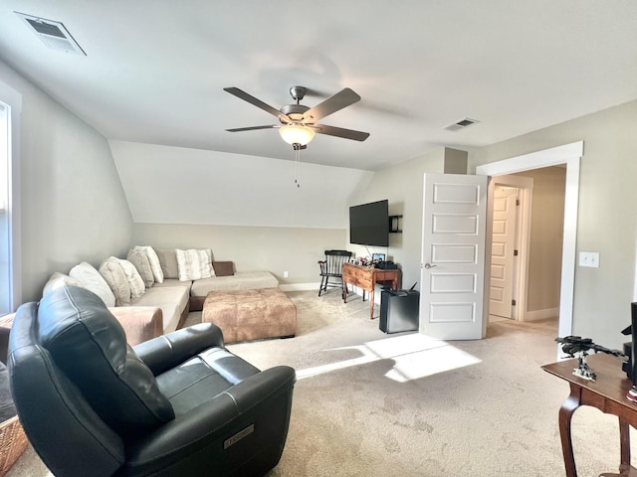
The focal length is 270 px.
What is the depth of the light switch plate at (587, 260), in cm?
241.6
